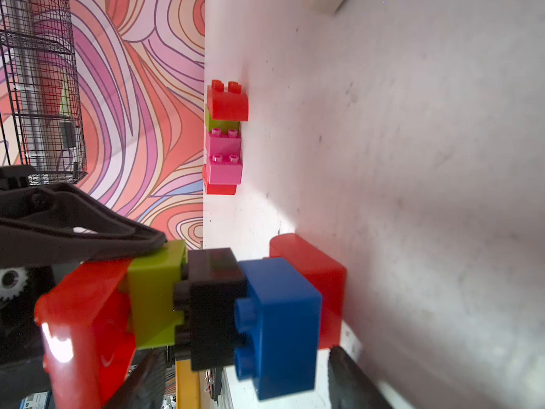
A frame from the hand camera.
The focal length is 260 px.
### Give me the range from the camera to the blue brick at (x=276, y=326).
Approximately 7.9 centimeters

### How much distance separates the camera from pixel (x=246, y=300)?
Approximately 8.6 centimeters

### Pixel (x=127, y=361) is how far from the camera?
Approximately 8.8 centimeters

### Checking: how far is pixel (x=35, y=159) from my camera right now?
Approximately 53.2 centimeters

